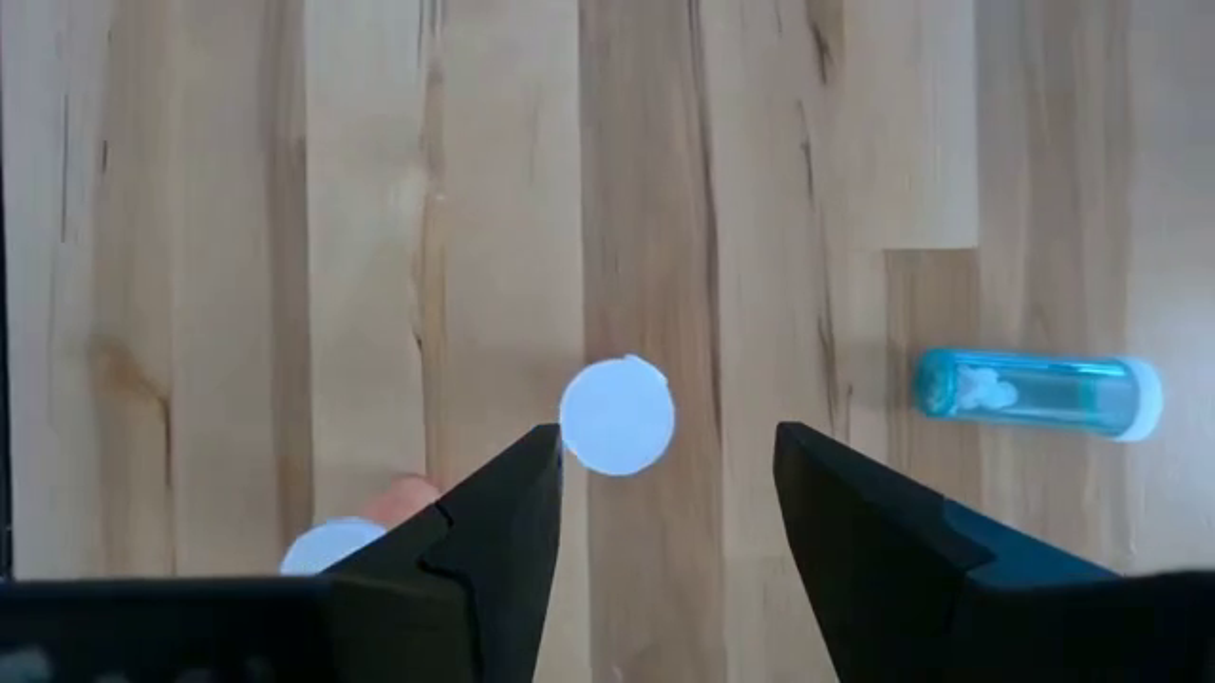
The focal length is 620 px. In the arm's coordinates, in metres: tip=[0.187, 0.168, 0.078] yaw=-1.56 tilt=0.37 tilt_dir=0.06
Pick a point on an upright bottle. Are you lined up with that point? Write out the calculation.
Upright bottle: pixel (617, 416)
Going straight down, the gripper lands at: (669, 428)
Offset right in the picture ≈ -0.012 m
Offset up in the picture ≈ 0.003 m
Picture right, in the arm's axes = (cos(yaw), sin(yaw)) = (cos(-1.56), sin(-1.56)) = (0.011, -1.000)
Picture up, in the arm's axes = (-sin(yaw), cos(yaw)) = (1.000, 0.011)
Move = offset right · picture right + offset up · picture up = -0.012 · (0.011, -1.000) + 0.003 · (1.000, 0.011) = (0.003, 0.012) m
Goal = tip + move = (0.187, 0.168) + (0.003, 0.012) = (0.190, 0.180) m
Length of the move = √(0.003² + 0.012²) = 0.012 m
Lined up (within 0.02 m)? 0.012 < 0.02, so yes
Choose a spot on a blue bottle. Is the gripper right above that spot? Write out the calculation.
Blue bottle: pixel (1035, 391)
Going straight down, the gripper lands at: (669, 428)
Offset right in the picture ≈ 0.120 m
Offset up in the picture ≈ 0.005 m
Picture right, in the arm's axes = (cos(yaw), sin(yaw)) = (cos(-1.56), sin(-1.56)) = (0.011, -1.000)
Picture up, in the arm's axes = (-sin(yaw), cos(yaw)) = (1.000, 0.011)
Move = offset right · picture right + offset up · picture up = 0.120 · (0.011, -1.000) + 0.005 · (1.000, 0.011) = (0.006, -0.120) m
Goal = tip + move = (0.187, 0.168) + (0.006, -0.120) = (0.193, 0.048) m
Length of the move = √(0.006² + (-0.120)²) = 0.120 m
Lined up (within 0.02 m)? 0.120 ≥ 0.02, so no
